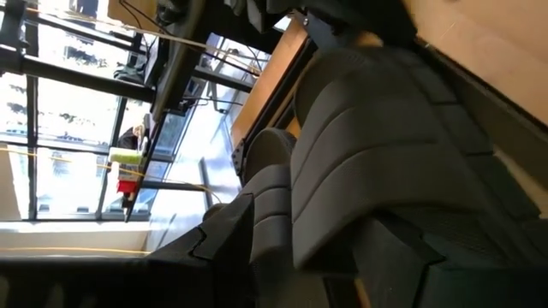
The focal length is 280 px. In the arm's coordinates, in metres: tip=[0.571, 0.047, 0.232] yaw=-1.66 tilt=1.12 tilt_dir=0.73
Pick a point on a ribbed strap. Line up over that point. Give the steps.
Ribbed strap: at (376, 154)
Where the gripper would land: (517, 225)
Offset right in the image ≈ 0.032 m, ignoring height (the point only appears left of the landing spot because of the viewpoint)
Offset up in the image ≈ 0.014 m
Image right, in the arm's axes = (cos(yaw), sin(yaw)) = (cos(-1.66), sin(-1.66)) = (-0.089, -0.996)
Image up, in the arm's axes = (-sin(yaw), cos(yaw)) = (0.996, -0.089)
Move = offset right * image right + offset up * image up = 0.032 * (-0.089, -0.996) + 0.014 * (0.996, -0.089) = (0.011, -0.033) m
Target = tip + move = (0.571, 0.047) + (0.011, -0.033) = (0.582, 0.014) m
Length of the move = sqrt(0.011^2 + (-0.033)^2) = 0.035 m
Lined up before moving (within 0.02 m)? 0.035 >= 0.02, so no
